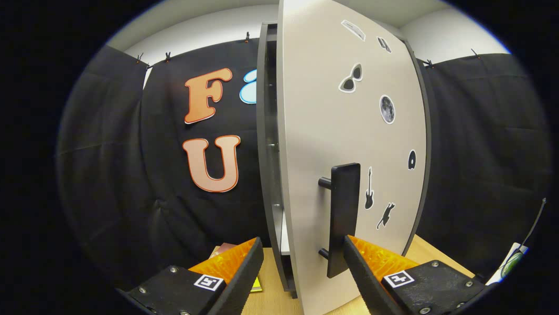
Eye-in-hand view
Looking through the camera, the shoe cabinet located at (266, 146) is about 31.2 centimeters away.
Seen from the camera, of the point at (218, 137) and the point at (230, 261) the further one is the point at (218, 137).
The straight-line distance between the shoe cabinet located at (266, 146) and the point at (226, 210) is 62.9 centimeters.
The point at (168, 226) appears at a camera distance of 77.5 centimeters.
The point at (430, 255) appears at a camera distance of 43.6 centimeters.
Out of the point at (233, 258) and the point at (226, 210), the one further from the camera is the point at (226, 210).
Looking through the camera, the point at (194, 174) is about 77.1 centimeters away.
